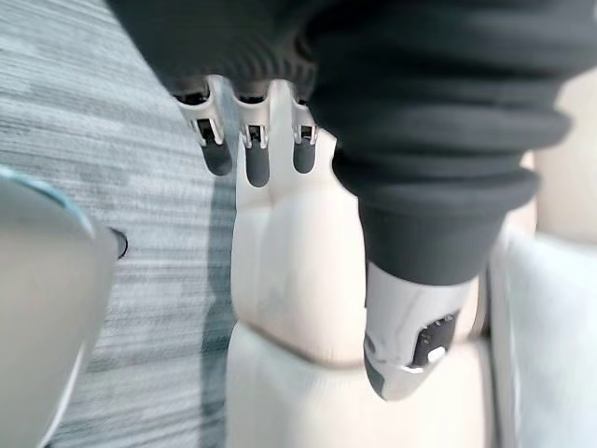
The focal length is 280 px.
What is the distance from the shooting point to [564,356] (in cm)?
36.8

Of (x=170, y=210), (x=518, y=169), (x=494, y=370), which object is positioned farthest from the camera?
(x=170, y=210)

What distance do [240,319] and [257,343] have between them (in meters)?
0.107

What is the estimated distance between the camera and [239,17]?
56mm

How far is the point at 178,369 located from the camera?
1.819 ft

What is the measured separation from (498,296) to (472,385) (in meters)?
0.140

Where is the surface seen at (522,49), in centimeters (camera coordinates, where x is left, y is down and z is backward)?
(-3.2, -2.6, -4.0)

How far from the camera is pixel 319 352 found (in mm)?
321

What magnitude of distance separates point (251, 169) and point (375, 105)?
12.7cm

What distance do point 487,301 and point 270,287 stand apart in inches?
12.98

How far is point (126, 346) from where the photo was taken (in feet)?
1.678

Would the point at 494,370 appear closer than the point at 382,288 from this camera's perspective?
No

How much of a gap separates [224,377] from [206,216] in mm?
347

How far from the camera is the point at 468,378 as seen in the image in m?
0.372

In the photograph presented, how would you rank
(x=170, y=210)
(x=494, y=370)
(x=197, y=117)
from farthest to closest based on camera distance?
1. (x=170, y=210)
2. (x=494, y=370)
3. (x=197, y=117)

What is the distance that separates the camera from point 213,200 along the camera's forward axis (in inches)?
24.15

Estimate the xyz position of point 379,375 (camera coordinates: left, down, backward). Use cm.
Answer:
(-2.5, 4.8, -9.4)

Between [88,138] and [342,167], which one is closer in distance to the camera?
[342,167]

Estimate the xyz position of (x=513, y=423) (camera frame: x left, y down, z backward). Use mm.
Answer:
(-298, 275, -396)

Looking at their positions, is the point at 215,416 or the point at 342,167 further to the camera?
the point at 215,416

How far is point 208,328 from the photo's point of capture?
59.0 centimetres

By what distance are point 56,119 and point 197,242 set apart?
319 mm

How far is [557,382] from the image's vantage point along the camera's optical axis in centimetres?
36.6
